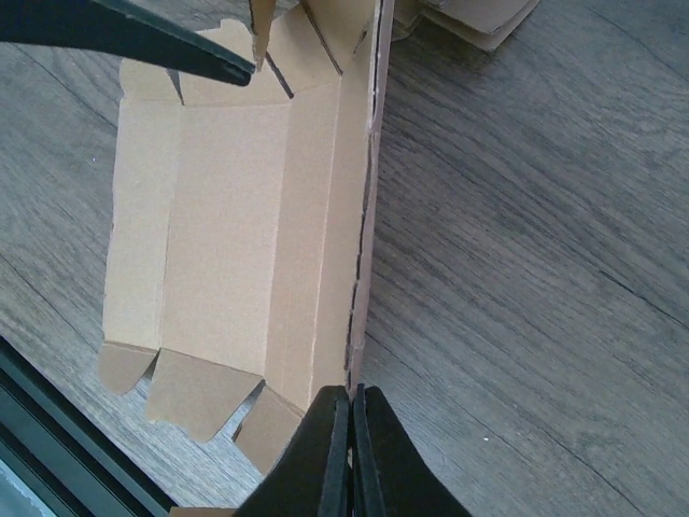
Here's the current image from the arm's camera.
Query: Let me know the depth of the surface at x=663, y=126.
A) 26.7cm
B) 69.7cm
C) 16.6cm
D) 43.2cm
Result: A
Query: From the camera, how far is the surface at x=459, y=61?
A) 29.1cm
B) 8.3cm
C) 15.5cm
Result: A
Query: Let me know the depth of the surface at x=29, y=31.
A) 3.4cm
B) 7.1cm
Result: B
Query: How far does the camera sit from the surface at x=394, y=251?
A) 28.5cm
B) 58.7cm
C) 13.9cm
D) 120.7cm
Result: A
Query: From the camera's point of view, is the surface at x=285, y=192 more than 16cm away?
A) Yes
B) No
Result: A
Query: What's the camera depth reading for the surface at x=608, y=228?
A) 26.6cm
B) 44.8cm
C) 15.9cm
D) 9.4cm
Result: A
